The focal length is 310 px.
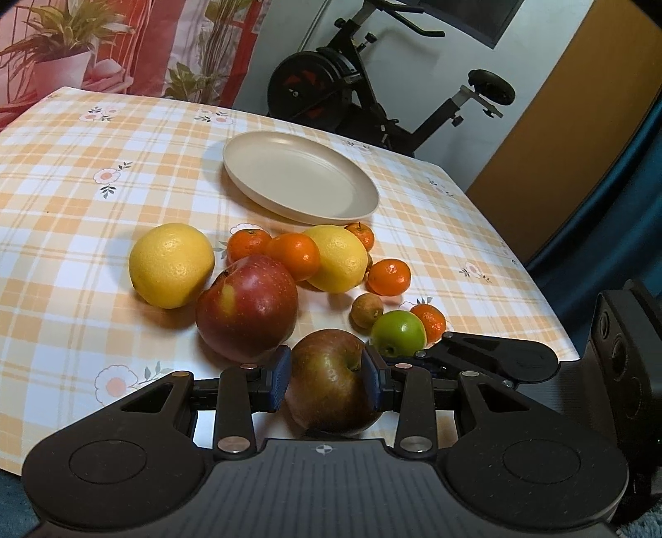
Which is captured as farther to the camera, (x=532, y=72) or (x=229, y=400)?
(x=532, y=72)

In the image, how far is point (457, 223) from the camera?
49.8 cm

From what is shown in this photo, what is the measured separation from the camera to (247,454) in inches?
2.27

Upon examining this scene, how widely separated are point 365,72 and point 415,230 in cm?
111.0

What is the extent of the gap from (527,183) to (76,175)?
1043mm

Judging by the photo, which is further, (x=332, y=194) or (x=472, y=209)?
(x=472, y=209)

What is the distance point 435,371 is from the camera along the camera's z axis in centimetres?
18.0

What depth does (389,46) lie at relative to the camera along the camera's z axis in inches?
47.75

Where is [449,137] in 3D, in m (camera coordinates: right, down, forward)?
(0.615, -0.702, 1.320)

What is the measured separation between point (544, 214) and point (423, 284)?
2.444ft

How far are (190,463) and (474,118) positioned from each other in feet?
5.232

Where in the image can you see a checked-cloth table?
(62, 174)

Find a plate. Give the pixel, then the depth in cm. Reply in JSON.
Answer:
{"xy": [299, 182], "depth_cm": 36.8}

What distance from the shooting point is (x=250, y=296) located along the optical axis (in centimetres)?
16.9

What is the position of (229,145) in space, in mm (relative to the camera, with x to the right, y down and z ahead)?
(-111, -157, 325)

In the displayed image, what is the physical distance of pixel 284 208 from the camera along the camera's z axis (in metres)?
0.285

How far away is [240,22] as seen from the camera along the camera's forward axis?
0.686 meters

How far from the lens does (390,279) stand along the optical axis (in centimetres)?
28.2

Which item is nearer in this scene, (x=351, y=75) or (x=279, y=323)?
(x=279, y=323)
